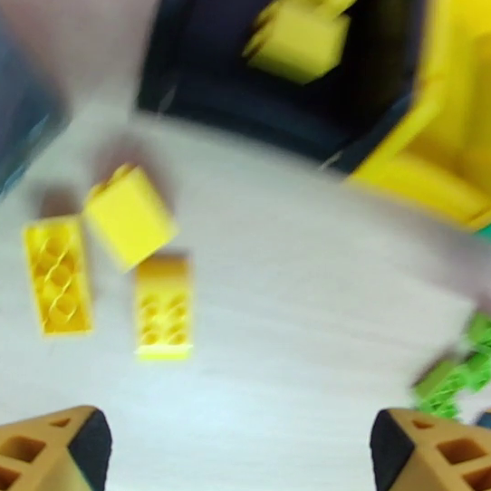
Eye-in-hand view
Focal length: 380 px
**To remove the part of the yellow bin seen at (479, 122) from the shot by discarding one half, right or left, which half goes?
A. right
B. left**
A

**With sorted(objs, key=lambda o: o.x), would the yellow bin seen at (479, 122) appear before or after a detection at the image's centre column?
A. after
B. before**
A

